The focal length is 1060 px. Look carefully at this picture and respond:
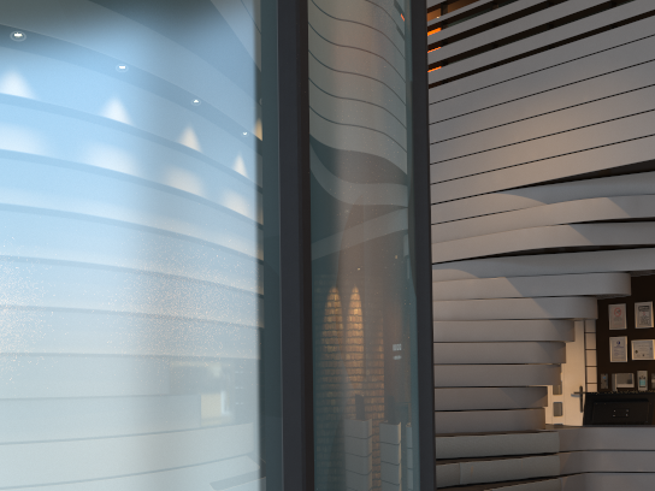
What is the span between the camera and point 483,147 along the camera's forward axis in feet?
30.0

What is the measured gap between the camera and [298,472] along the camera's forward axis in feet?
3.67

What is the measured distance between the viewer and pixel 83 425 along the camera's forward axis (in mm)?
899

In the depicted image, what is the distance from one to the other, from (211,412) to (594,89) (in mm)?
7689

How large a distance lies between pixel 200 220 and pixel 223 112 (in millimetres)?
122

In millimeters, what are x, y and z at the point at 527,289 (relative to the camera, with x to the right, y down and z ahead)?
(1626, 365, 8773)

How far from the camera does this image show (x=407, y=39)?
171 centimetres

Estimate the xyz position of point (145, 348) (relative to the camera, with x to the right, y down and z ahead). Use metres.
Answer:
(-0.17, 0.09, 0.96)

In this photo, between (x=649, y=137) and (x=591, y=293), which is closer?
(x=649, y=137)

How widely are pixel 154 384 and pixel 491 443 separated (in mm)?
7299

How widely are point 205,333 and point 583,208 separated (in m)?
7.62

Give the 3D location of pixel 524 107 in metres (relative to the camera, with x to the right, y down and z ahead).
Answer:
(1.58, -1.11, 8.83)

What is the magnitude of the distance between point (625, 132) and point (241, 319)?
7384 mm

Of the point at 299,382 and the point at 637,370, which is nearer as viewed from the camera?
the point at 299,382

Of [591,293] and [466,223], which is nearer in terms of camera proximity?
[591,293]

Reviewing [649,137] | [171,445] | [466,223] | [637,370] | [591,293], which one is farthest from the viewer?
[637,370]

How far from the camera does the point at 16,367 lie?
85cm

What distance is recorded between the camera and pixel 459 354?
8.52 m

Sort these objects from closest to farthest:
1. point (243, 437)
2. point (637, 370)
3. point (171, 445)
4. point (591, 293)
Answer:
1. point (171, 445)
2. point (243, 437)
3. point (591, 293)
4. point (637, 370)

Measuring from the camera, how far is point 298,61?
1.17 metres

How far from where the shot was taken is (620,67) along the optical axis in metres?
8.13

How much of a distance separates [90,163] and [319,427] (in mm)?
440

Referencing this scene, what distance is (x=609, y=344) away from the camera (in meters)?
11.5
